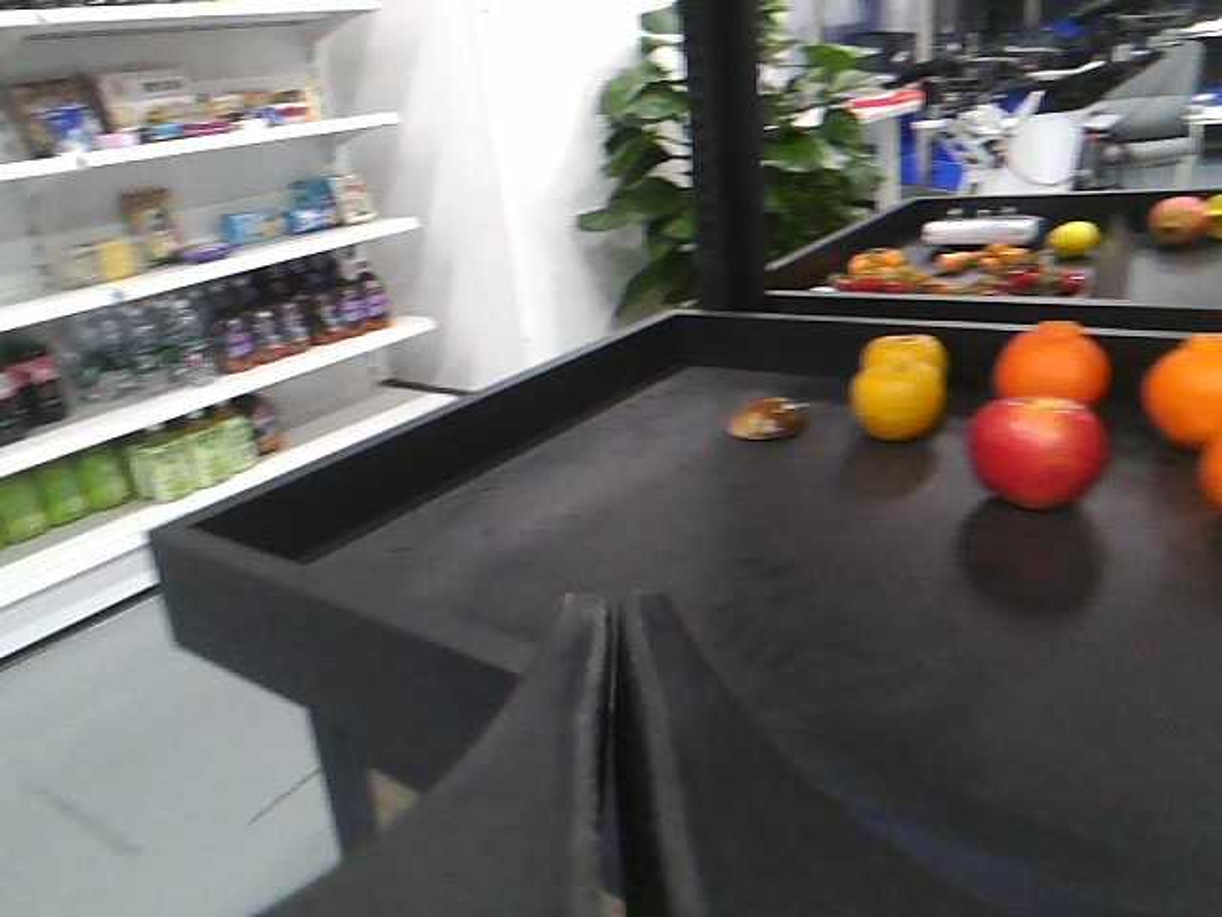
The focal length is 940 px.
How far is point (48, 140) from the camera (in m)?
2.17
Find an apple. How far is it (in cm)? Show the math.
Location: (1037, 449)
Edge pixels: (1037, 398), (1037, 507)
Size in pixels = 507 - 398 = 109 px
True size ~ 8.4 cm
Depth = focal length * true size / size in pixels = 940 * 8.4 / 109 = 72.4 cm
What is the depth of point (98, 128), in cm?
228.5
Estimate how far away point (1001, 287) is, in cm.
131.8
